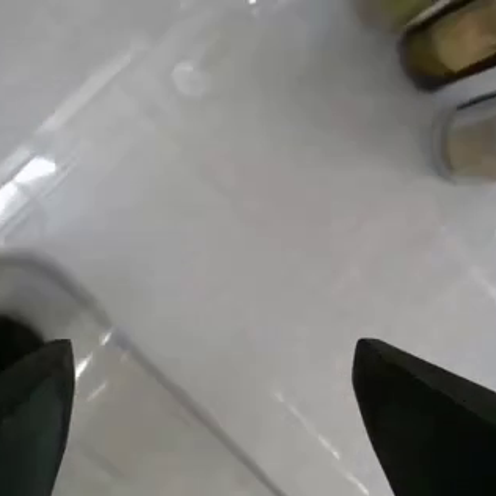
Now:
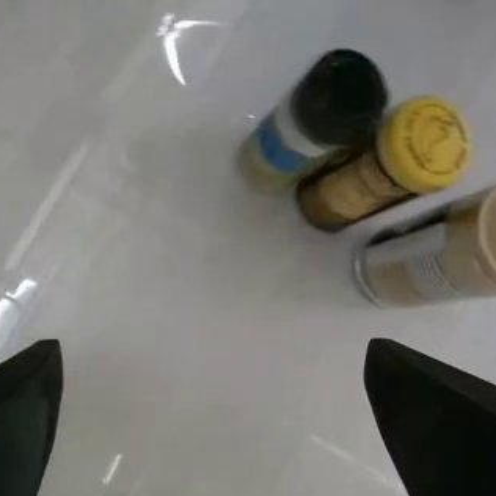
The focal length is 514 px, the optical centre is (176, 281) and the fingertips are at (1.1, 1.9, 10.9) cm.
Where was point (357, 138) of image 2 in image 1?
out of view
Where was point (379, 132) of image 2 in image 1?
out of view
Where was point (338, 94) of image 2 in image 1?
out of view
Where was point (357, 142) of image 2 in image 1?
out of view
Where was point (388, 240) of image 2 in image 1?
[484, 106]
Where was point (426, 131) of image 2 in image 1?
out of view
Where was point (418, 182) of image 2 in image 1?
out of view
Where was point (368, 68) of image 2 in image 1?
out of view
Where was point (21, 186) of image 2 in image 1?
out of view
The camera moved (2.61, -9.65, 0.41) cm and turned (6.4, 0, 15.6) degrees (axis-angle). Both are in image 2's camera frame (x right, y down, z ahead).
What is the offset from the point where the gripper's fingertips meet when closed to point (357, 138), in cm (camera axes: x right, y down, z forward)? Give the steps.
In image 1: out of view, so can't triangulate
Depth by eye ≈ 26.3 cm
Right of the camera = (x − centre x) × depth / focal length = (357 − 176) × 26.3 / 514 = 9.3 cm
Down from the camera = (y − centre y) × depth / focal length = (138 − 281) × 26.3 / 514 = -7.3 cm
Offset = (right, down, depth) − fingertips = (9.3, -7.3, 26.3) − (1.1, 1.9, 10.9) = (8.2, -9.2, 15.4) cm
Between the fingers? no
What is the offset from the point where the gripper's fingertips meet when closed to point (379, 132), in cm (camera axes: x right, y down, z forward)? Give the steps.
In image 1: out of view, so can't triangulate
Depth by eye ≈ 26.3 cm
Right of the camera = (x − centre x) × depth / focal length = (379 − 176) × 26.3 / 514 = 10.4 cm
Down from the camera = (y − centre y) × depth / focal length = (132 − 281) × 26.3 / 514 = -7.6 cm
Offset = (right, down, depth) − fingertips = (10.4, -7.6, 26.3) − (1.1, 1.9, 10.9) = (9.3, -9.5, 15.4) cm
Between the fingers? no
